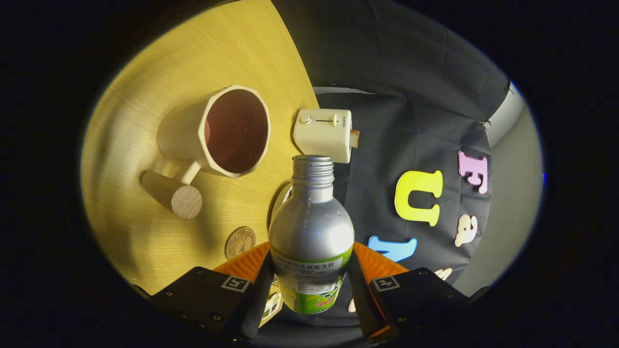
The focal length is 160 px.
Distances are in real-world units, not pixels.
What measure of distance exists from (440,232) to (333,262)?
0.892 meters

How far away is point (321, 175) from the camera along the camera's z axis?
9.4 centimetres

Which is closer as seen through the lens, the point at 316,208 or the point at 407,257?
the point at 316,208

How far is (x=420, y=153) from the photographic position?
2.293ft

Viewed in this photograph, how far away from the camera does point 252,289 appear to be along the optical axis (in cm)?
6.5

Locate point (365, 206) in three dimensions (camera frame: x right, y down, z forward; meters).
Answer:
(0.250, 0.143, 0.714)

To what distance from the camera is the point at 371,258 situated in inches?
3.94

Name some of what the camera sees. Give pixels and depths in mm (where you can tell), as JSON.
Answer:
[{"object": "toaster", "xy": [323, 134], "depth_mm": 367}, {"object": "wooden counter", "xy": [144, 116]}, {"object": "round coaster", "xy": [239, 241], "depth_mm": 232}, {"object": "cup", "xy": [227, 130]}]

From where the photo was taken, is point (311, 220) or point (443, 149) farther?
point (443, 149)

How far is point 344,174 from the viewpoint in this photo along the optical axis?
75.4cm

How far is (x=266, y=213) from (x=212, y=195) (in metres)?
0.156

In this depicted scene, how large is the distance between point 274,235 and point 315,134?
1.062 ft

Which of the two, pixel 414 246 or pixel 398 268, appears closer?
pixel 398 268

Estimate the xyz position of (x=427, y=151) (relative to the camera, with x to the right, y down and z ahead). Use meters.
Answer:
(0.625, -0.181, 0.692)

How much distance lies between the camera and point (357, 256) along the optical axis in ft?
0.345

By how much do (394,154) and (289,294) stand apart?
80.1cm

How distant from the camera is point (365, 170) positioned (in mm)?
740

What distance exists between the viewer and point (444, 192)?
2.122 ft
